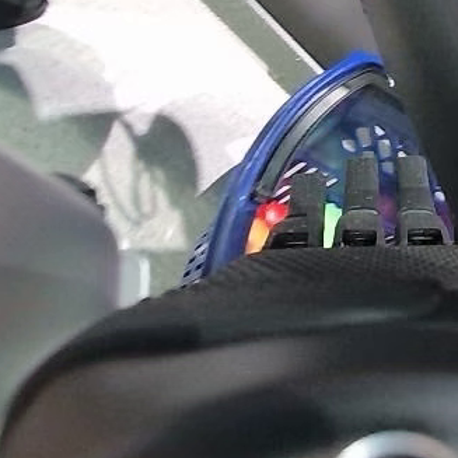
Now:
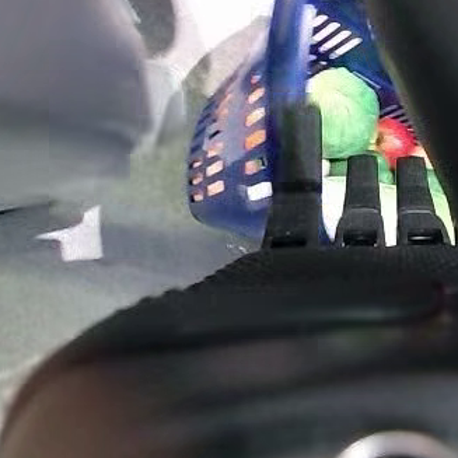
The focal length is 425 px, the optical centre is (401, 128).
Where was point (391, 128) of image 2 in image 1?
hidden
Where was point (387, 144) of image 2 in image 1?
hidden
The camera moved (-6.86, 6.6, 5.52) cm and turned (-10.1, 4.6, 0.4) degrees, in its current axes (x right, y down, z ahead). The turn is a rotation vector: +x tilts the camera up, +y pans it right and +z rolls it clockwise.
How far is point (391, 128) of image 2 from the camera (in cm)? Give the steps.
Same point in image 1: hidden, so can't triangulate
Depth: about 52.4 cm
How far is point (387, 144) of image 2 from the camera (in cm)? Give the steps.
Same point in image 1: hidden, so can't triangulate
Depth: about 51.8 cm
